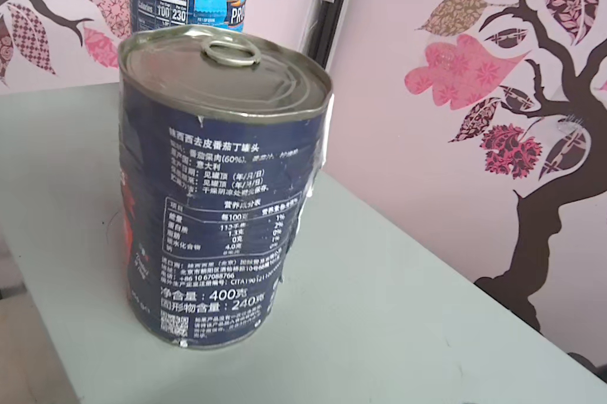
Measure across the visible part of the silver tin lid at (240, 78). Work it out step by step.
Real size ≈ 7.1 cm
Edge pixels: (118, 51), (328, 98)
Size in pixels = √((328 − 118)² + (98 − 51)²) = 215 px
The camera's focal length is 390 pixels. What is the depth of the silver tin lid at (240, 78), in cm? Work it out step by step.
Distance = focal length × real size / size in pixels = 390 × 7.1 / 215 = 12.9 cm
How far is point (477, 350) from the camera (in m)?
0.201
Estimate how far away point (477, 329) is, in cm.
21.2
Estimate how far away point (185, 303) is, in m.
0.155
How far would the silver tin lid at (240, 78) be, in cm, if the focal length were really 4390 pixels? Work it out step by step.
Distance = focal length × real size / size in pixels = 4390 × 7.1 / 215 = 145.0 cm
